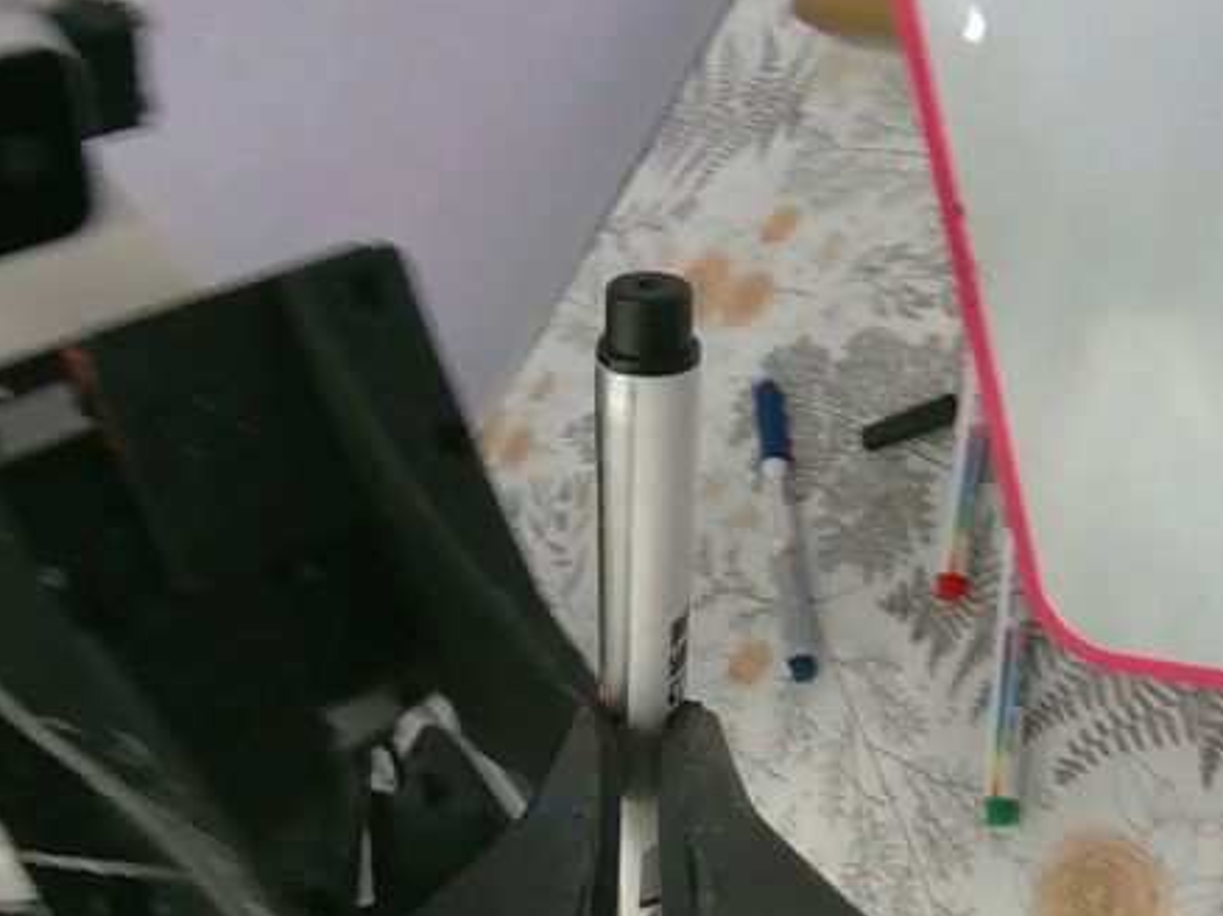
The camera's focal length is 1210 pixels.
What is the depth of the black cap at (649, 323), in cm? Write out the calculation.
Actual span ≈ 1.0 cm
Opposite edges: (649, 272), (649, 375)
Apparent span = 375 - 272 = 103 px
Depth = focal length × actual span / apparent span = 1210 × 1.0 / 103 = 11.7 cm
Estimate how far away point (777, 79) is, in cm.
61.8
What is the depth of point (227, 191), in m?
0.68
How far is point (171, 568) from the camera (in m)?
0.20
